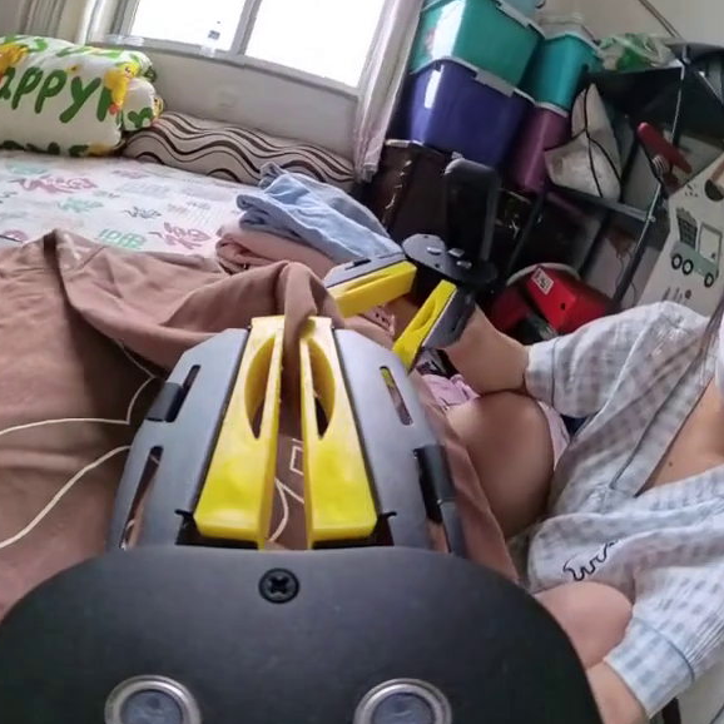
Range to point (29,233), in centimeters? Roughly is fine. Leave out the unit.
40
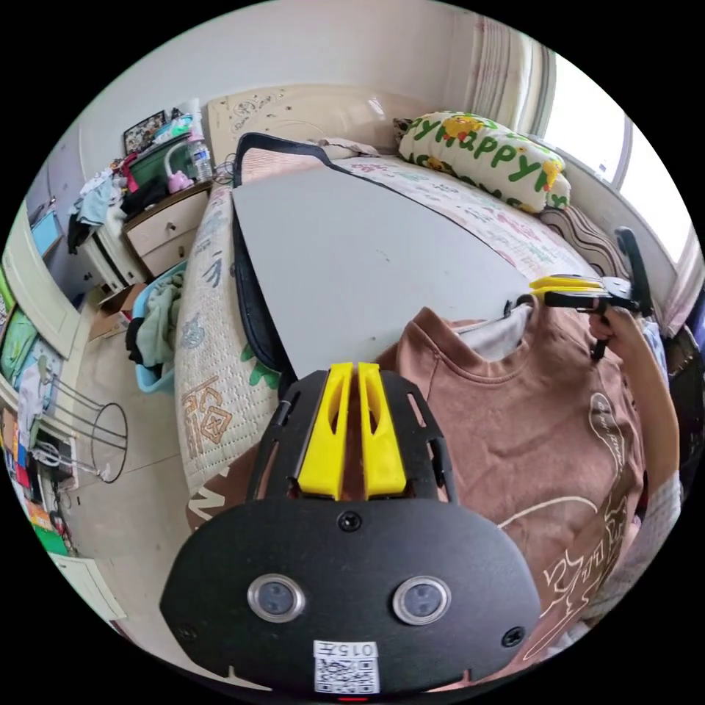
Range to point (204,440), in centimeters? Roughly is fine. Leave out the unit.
17
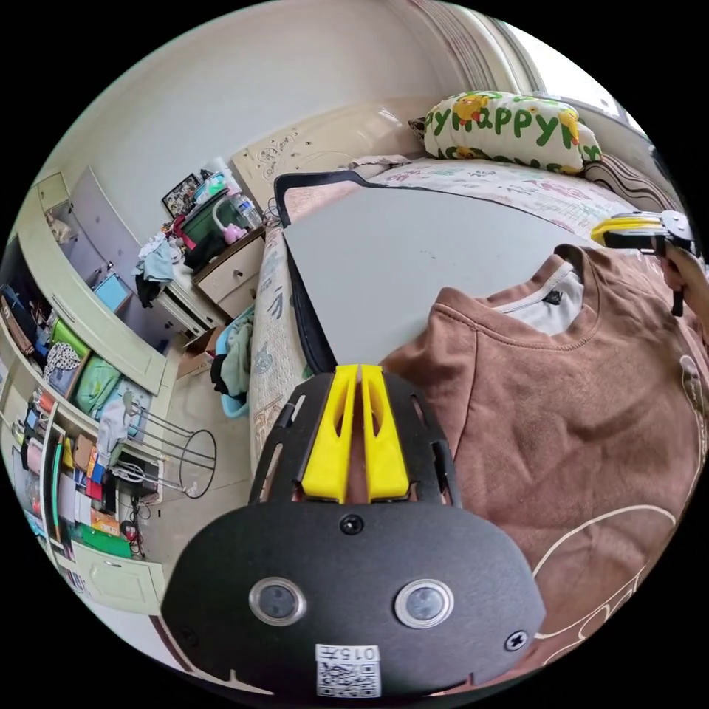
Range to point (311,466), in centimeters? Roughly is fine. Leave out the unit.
7
